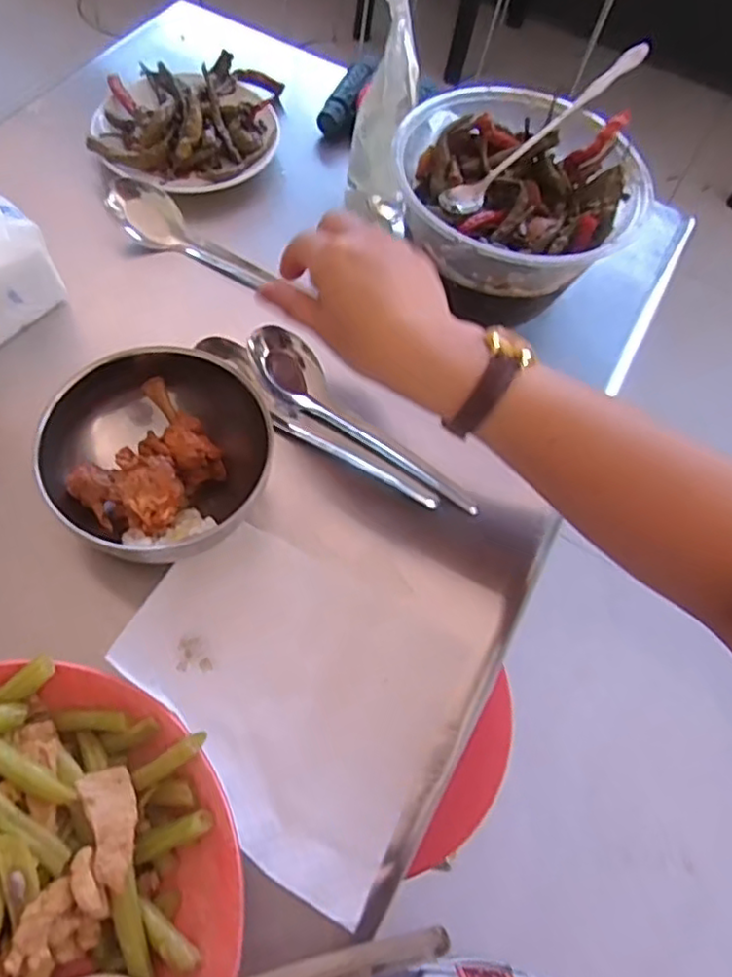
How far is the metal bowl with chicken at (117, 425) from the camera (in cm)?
38.5
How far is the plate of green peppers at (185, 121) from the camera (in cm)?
53.2
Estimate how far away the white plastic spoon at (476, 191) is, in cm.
44.9
